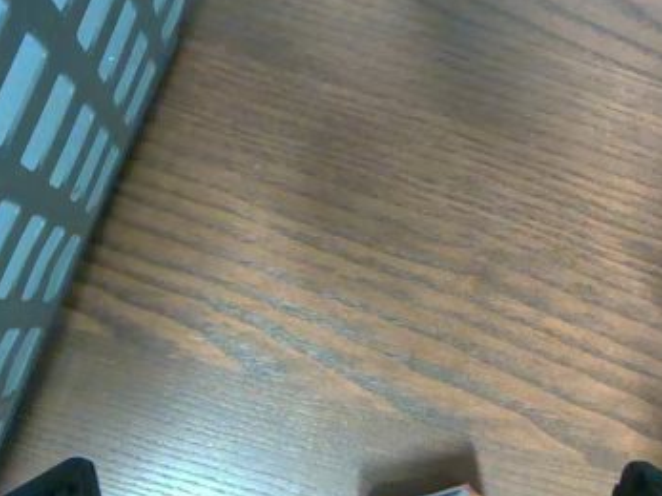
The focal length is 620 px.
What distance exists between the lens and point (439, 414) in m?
0.28

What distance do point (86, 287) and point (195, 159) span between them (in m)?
0.07

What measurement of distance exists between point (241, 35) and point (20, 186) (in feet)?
0.50

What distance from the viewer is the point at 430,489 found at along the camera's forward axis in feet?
0.89

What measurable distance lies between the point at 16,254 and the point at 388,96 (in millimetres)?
177

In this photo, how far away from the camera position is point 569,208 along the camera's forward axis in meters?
0.29

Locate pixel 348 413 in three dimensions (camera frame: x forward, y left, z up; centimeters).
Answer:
(27.5, -0.8, -7.4)

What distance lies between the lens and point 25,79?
162 millimetres

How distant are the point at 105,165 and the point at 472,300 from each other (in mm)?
170

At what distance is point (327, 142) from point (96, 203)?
106 millimetres

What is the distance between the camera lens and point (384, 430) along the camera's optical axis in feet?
0.90

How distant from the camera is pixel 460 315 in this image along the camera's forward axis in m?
0.28

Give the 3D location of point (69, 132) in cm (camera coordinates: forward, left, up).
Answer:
(20.6, 8.5, 3.7)

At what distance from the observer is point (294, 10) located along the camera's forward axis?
0.996ft

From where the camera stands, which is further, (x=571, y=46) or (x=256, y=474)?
(x=571, y=46)

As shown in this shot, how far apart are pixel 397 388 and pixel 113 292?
13.4cm

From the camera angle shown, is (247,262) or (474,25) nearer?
(247,262)

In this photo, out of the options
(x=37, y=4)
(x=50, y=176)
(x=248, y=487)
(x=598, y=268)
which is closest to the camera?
(x=37, y=4)

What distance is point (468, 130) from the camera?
297 mm

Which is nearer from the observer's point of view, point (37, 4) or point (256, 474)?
point (37, 4)

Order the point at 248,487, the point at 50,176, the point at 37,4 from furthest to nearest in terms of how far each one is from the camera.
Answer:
the point at 248,487 → the point at 50,176 → the point at 37,4

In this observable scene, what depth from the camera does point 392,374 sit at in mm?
278

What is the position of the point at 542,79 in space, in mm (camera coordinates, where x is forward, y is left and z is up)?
(302, -104, 82)
